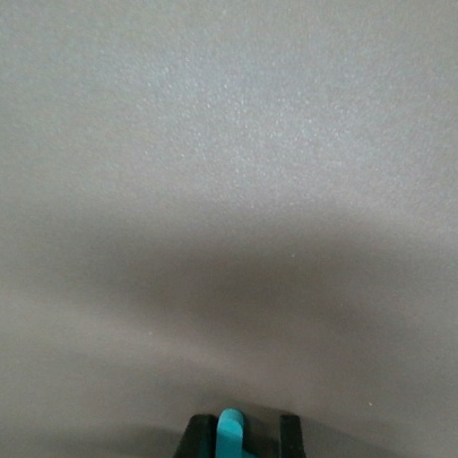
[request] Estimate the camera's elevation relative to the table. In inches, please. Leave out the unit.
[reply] 5.6
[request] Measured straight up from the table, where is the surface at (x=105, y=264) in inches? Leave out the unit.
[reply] 0.0
